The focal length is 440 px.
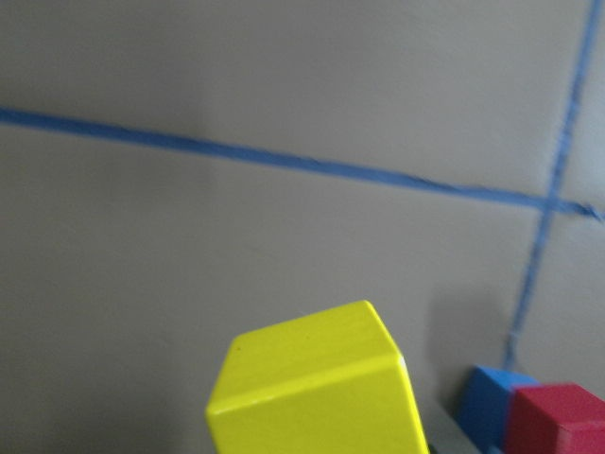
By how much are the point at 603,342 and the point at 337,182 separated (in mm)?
262

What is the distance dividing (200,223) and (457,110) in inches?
7.67

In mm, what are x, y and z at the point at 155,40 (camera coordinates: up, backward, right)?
(117, -271, -91)

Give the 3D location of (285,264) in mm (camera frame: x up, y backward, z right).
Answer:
(-24, -306, -12)

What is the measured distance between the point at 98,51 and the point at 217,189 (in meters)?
0.109

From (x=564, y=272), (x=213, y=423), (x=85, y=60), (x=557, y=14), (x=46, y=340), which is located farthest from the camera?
(x=564, y=272)

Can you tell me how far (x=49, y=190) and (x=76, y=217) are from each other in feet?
0.073

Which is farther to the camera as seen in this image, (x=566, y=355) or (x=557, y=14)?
(x=566, y=355)

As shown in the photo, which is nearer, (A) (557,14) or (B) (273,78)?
(B) (273,78)

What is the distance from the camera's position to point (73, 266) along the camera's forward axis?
0.283m

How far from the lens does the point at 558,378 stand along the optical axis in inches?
14.04

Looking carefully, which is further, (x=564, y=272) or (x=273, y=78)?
(x=564, y=272)

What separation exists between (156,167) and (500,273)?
0.853ft

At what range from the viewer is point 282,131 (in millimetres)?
292

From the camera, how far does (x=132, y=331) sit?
0.969 ft

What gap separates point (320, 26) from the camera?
0.287m

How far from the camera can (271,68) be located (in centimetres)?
28.5

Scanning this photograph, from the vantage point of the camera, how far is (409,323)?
1.075 ft

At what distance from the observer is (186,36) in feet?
0.899

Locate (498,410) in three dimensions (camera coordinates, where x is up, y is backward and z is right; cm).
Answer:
(-12.6, -30.6, 13.6)

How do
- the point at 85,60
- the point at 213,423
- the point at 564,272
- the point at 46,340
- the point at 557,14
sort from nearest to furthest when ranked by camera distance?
the point at 213,423
the point at 85,60
the point at 46,340
the point at 557,14
the point at 564,272

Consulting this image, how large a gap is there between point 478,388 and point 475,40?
0.830 feet

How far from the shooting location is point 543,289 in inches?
13.47
